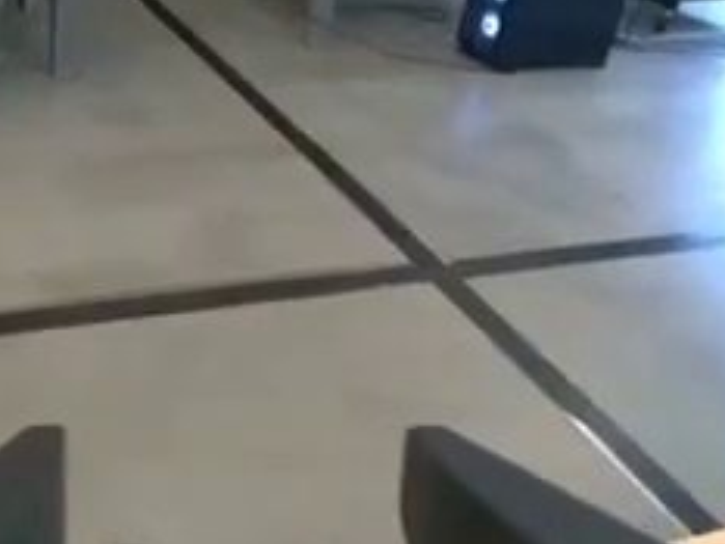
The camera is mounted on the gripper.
Query: At what distance from the camera does the point at (x=378, y=23) appear?
A. 2.5 m
B. 3.7 m
Result: B
Query: Distance of the point at (x=378, y=23) relative to the point at (x=449, y=219)?
A. 1.5 m
B. 5.8 m
C. 2.9 m
Result: A
Query: Tell me the distance from the viewpoint to the point at (x=10, y=20).
A. 6.1 m
B. 12.3 m
C. 3.1 m
D. 1.5 m
Result: C
Query: What's the distance to the point at (x=353, y=486) from the camera position?
A. 0.6 m
B. 0.9 m
C. 1.6 m
Result: C
